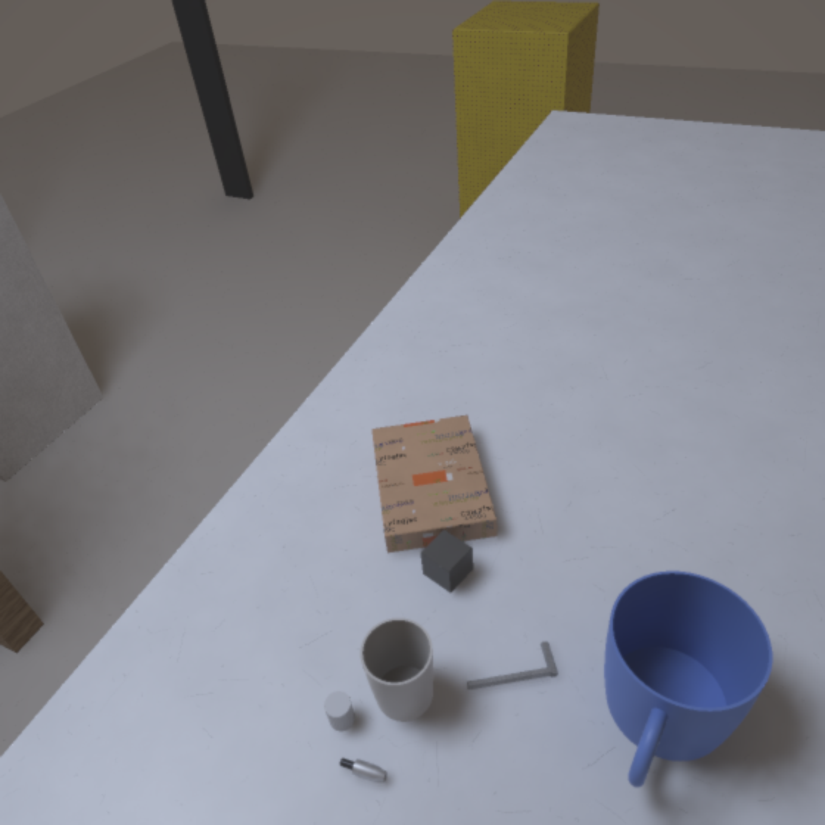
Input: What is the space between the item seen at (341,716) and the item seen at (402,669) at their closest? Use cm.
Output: 1.6 centimeters
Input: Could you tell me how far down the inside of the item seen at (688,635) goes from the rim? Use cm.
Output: 8.6 centimeters
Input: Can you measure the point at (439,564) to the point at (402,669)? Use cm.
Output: 8.5 centimeters
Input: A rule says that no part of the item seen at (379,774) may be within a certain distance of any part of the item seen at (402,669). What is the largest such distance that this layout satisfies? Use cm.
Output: 3.4 centimeters
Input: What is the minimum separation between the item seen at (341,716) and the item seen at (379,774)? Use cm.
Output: 2.1 centimeters
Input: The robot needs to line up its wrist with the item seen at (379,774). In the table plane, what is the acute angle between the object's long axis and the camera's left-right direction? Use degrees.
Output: 19 deg
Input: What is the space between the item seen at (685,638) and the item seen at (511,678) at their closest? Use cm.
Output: 3.4 centimeters
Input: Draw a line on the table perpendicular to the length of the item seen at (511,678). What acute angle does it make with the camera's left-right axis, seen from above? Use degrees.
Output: 86 deg
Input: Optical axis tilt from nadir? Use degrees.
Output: 48 deg
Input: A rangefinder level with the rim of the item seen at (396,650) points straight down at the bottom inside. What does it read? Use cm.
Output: 5.9 centimeters
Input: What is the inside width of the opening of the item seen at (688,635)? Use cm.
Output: 9.3 centimeters
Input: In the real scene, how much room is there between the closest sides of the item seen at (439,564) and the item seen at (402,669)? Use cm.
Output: 6.8 centimeters
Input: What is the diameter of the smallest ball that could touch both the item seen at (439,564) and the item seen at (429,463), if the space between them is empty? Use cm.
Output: 0.7 centimeters
